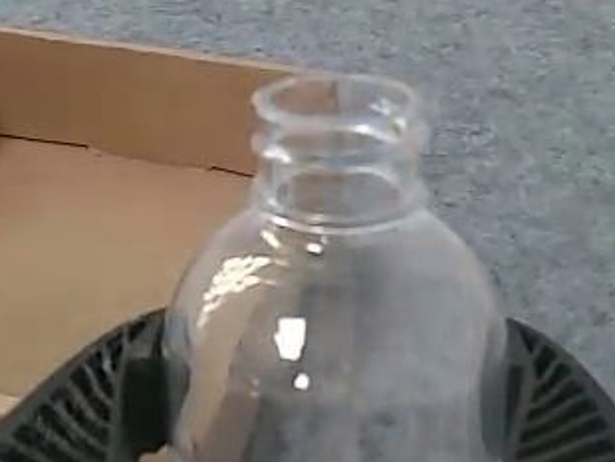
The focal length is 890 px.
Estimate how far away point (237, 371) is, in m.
0.114
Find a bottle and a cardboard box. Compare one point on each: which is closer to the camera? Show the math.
Bottle: pixel (334, 334), depth ≈ 11.2 cm
Cardboard box: pixel (56, 173), depth ≈ 34.9 cm
Comparison: 11.2 < 34.9
Closer to the camera: bottle
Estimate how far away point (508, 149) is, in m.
0.359
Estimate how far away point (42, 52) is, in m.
0.334
